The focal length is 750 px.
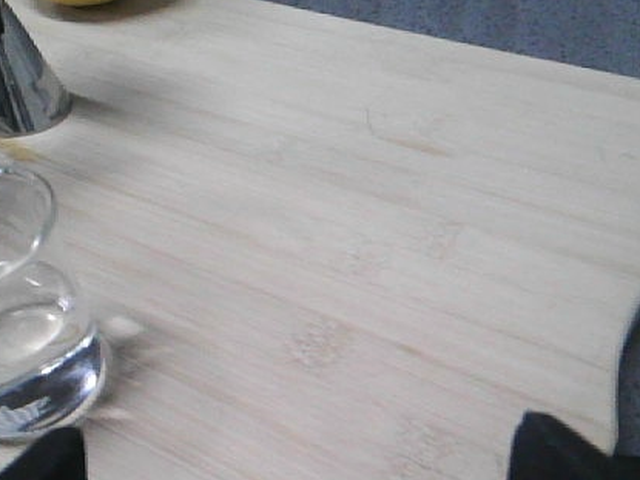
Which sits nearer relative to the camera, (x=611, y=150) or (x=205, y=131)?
(x=611, y=150)

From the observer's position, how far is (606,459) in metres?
0.10

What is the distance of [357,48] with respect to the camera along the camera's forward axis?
13.96 inches

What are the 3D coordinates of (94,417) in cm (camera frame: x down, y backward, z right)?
(5.0, -20.9, -6.3)

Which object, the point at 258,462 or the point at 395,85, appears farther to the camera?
the point at 395,85

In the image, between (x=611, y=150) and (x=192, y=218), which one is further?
(x=611, y=150)

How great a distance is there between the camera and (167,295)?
239 millimetres

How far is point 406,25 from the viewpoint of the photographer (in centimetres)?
40.8

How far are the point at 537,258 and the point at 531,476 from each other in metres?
0.15

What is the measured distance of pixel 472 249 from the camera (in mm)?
250

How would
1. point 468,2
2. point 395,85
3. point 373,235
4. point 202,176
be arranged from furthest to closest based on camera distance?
point 468,2 → point 395,85 → point 202,176 → point 373,235

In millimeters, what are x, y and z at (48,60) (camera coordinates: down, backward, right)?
(-83, -354, -126)

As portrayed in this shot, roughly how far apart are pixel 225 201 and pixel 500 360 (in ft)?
0.38

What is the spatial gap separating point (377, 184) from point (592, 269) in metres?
0.08

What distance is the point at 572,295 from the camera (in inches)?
9.16

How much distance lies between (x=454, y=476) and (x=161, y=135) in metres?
0.18

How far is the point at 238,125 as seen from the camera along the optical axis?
31.1 centimetres

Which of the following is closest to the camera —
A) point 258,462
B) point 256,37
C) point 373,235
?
point 258,462

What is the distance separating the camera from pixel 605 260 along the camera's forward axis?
0.24 meters

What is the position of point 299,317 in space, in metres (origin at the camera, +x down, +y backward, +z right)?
(0.024, -0.230, -0.006)

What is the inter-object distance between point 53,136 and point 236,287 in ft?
0.41

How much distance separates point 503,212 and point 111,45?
209 millimetres

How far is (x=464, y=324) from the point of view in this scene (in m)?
0.23
